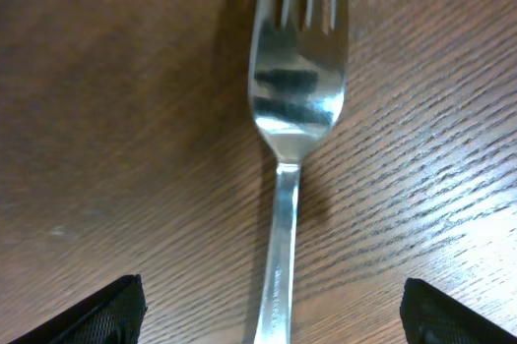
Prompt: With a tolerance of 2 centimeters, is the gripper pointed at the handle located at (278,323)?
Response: No

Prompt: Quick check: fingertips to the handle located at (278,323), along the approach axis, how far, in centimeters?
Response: 2.0 centimeters along the approach axis.

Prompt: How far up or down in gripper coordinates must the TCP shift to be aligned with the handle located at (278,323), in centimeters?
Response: It's 3.6 centimeters down in the gripper's frame.

